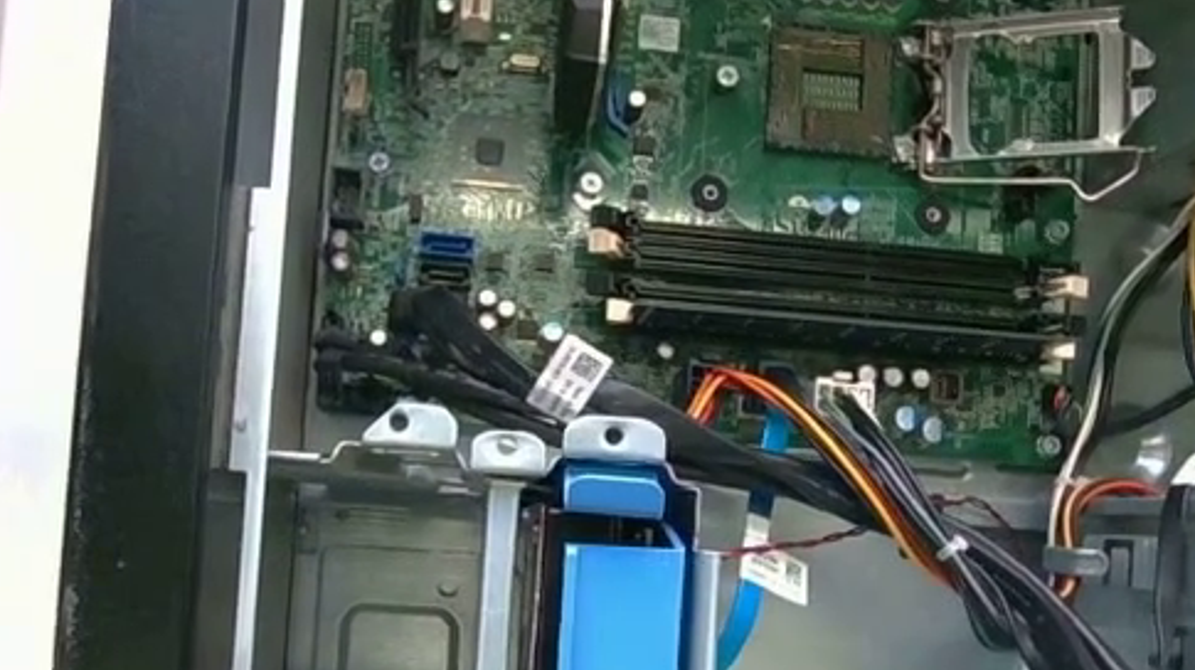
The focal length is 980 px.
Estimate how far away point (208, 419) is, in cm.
14.5
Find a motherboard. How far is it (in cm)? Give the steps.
Location: (639, 97)
Edges: (333, 158), (1045, 172)
Apparent size = sqrt((1045 - 333)^2 + (172 - 158)^2) = 712 px
Physical size: about 22.8 cm
Distance from the camera = focal length * physical size / apparent size = 980 * 22.8 / 712 = 31.4 cm
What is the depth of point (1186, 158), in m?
0.29
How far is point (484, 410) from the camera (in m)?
0.25
